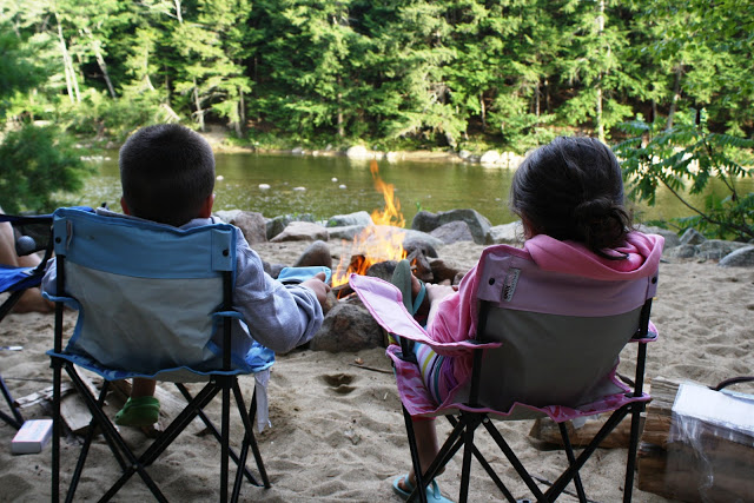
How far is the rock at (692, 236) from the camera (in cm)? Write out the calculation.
Edges: (680, 236), (706, 238)
Actual size ≈ 31.2 cm
Apparent size = √((706 - 680)² + (238 - 236)²) = 26 px
Focal length ≈ 560 px
Distance from the camera = focal length × actual size / apparent size = 560 × 31.2 / 26 = 672.0 cm
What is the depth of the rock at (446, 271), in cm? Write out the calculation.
Edges: (430, 261), (467, 272)
Actual size ≈ 26.1 cm
Apparent size = √((467 - 430)² + (272 - 261)²) = 39 px
Distance from the camera = focal length × actual size / apparent size = 560 × 26.1 / 39 = 374.8 cm
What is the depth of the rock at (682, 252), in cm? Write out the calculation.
Edges: (664, 251), (696, 251)
Actual size ≈ 33.9 cm
Apparent size = 696 - 664 = 32 px
Distance from the camera = focal length × actual size / apparent size = 560 × 33.9 / 32 = 593.2 cm
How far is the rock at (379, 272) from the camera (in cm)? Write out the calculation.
Edges: (368, 268), (392, 275)
Actual size ≈ 15.3 cm
Apparent size = √((392 - 368)² + (275 - 268)²) = 25 px
Distance from the camera = focal length × actual size / apparent size = 560 × 15.3 / 25 = 342.7 cm
